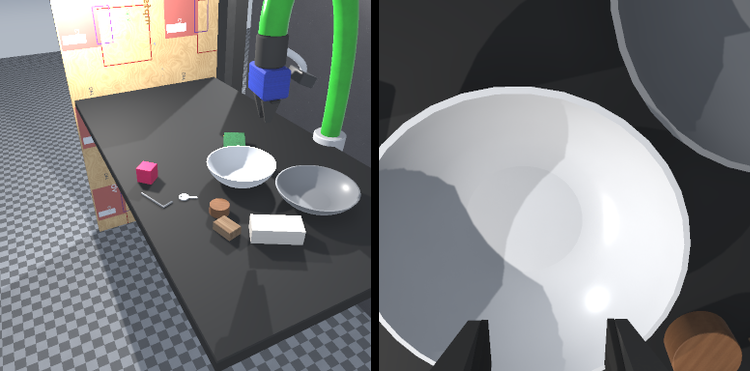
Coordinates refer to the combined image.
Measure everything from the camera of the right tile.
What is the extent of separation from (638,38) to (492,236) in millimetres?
135

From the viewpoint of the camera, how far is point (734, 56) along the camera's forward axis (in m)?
0.226

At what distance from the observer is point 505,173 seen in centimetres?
24.2

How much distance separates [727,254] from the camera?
27.1 centimetres

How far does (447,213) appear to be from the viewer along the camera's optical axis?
0.248 meters

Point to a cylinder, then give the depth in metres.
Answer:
(702, 348), 0.268 metres

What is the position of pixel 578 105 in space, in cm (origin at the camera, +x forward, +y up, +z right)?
(18.8, 3.4, 0.6)

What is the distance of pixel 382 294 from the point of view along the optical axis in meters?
0.223

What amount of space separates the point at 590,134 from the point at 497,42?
66 mm

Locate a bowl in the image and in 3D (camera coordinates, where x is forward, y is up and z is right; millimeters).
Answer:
[519,231], at (255, -27, -27)

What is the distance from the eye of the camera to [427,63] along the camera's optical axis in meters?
0.224

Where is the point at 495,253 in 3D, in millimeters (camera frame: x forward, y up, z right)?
(260, -41, -42)

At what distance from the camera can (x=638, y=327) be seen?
236 mm

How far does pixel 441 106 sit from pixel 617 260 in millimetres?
132

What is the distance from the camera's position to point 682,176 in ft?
0.825
